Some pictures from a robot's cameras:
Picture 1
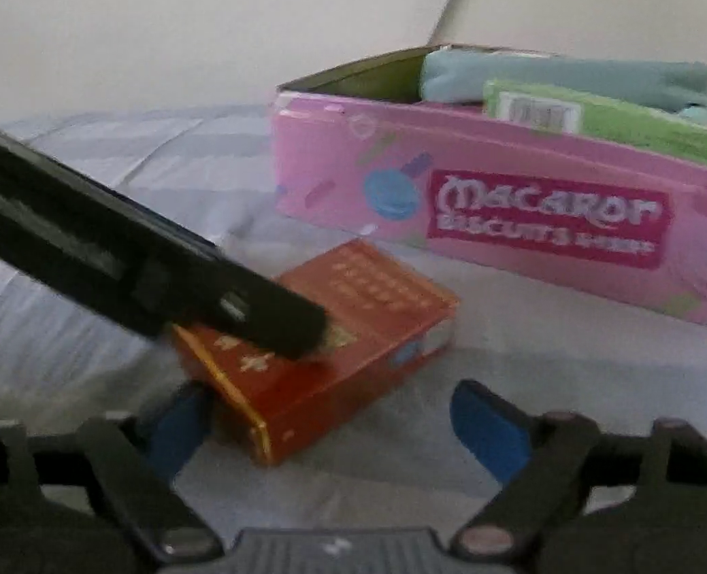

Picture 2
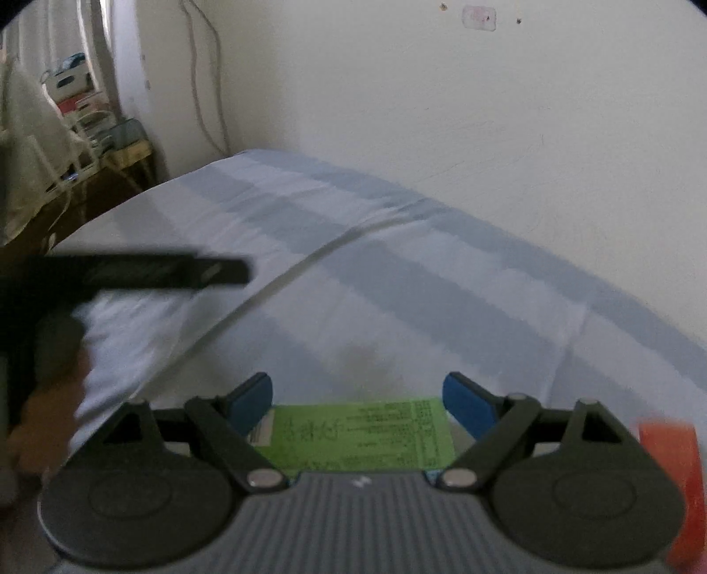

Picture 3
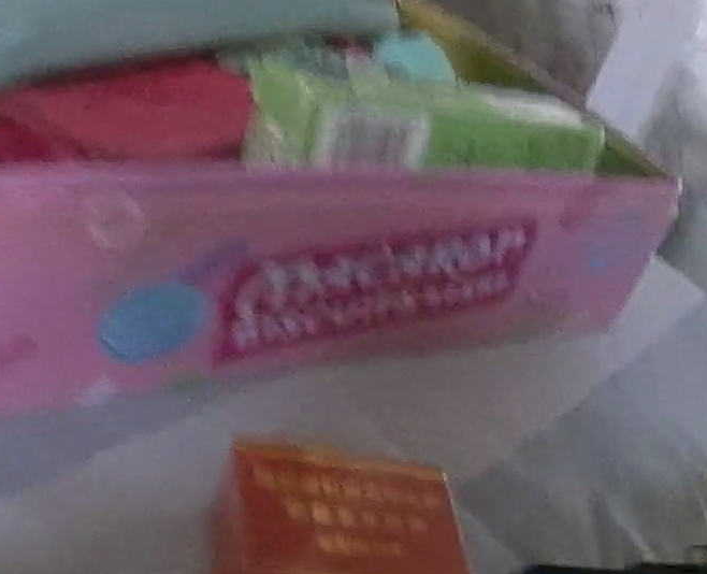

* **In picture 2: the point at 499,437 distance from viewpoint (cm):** 7.0
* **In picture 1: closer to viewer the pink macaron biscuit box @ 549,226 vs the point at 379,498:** point at 379,498
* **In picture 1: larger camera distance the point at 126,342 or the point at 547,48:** point at 547,48
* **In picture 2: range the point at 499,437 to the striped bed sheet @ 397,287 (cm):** 18.0
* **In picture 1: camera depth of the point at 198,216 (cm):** 29.0
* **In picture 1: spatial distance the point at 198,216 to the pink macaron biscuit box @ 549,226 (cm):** 19.6
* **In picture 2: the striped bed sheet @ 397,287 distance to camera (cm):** 24.4
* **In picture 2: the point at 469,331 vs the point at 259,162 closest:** point at 469,331
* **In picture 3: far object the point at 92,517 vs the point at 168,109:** point at 168,109
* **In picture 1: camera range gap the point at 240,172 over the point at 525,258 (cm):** 11.6
